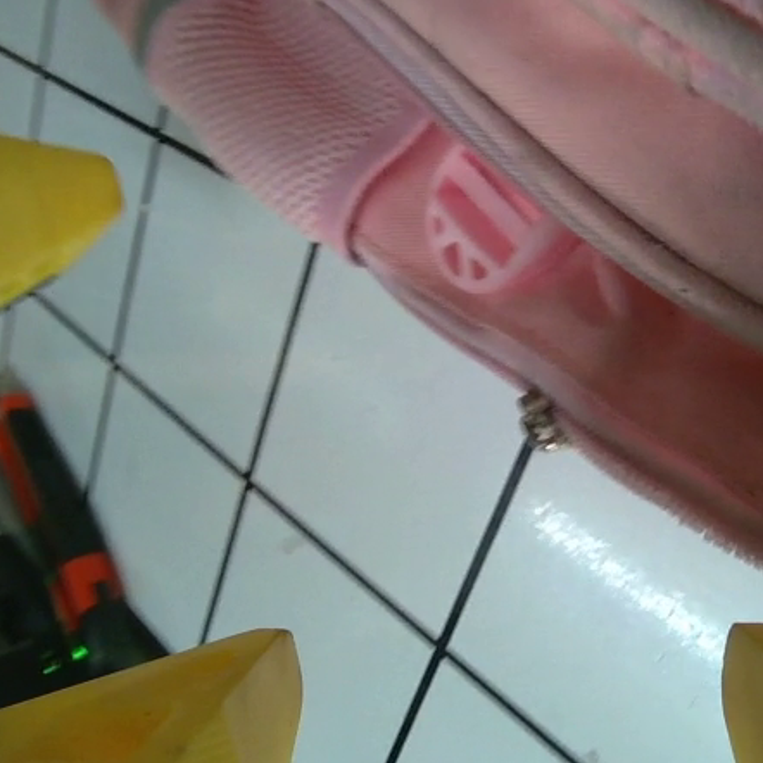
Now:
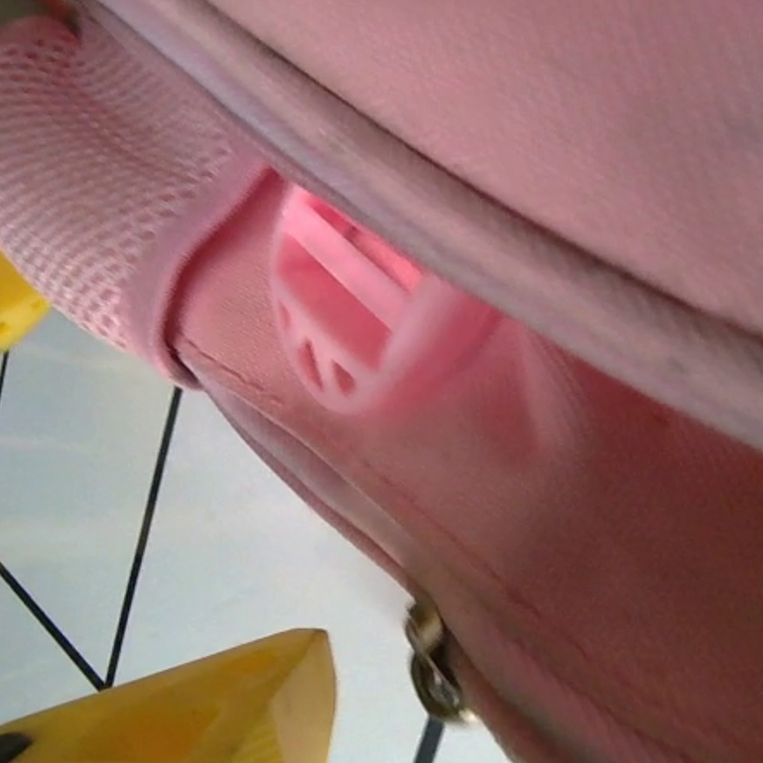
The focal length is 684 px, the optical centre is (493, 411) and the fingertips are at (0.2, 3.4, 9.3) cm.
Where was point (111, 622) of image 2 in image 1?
[251, 431]
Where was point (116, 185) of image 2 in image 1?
[311, 120]
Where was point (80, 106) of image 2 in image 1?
[270, 51]
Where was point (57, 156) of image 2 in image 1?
[261, 92]
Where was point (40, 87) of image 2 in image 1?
[240, 33]
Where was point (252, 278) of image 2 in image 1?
[412, 197]
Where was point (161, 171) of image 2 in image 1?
[344, 114]
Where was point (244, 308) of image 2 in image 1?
[404, 216]
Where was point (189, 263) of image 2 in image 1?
[371, 183]
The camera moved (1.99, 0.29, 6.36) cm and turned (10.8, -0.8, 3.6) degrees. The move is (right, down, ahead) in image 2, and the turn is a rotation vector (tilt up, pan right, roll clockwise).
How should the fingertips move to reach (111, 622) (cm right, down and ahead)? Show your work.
Same point in image 1: (251, 431)
Lens distortion: small
Corrected for the turn = (251, 431) rotated by (-10.8, 0.8, -3.6) degrees = (262, 577)
Parallax in x = 262 - 111 = 151 px
Pixels from centre = 262 - 493 = -231 px
Depth = (focal length * move right - pixels from centre * move ahead) / parallax = (684 * 1.99 - (-231) * 6.36) / 151 = (1361.16 - (-1469.16)) / 151 = 2830.32 / 151 = 18.7 cm
Right of the camera ≈ -10.6 cm
Down from the camera ≈ 5.8 cm
From the fingertips = (right, down, depth) - fingertips = (-10.6, 5.8, 18.7) - (0.2, 3.4, 9.3) = (-10.8, 2.4, 9.4) cm
Between the fingers? no
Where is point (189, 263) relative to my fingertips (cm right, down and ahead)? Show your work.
Same point in image 1: (371, 183)
Lens distortion: small
Corrected for the turn = (371, 183) rotated by (-10.8, 0.8, -3.6) degrees = (376, 327)
Parallax in x = 376 - 189 = 187 px
Pixels from centre = 376 - 493 = -117 px
Depth = (focal length * move right - pixels from centre * move ahead) / parallax = (684 * 1.99 - (-117) * 6.36) / 187 = (1361.16 - (-744.12)) / 187 = 2105.28 / 187 = 11.3 cm
Right of the camera = (x - centre x) * depth / focal length = (189 - 493) * 11.3 / 684 = -5.0 cm
Down from the camera = (y - centre y) * depth / focal length = (263 - 411) * 11.3 / 684 = -2.4 cm
From the fingertips = (right, down, depth) - fingertips = (-5.0, -2.4, 11.3) - (0.2, 3.4, 9.3) = (-5.2, -5.8, 2.0) cm
Between the fingers? no
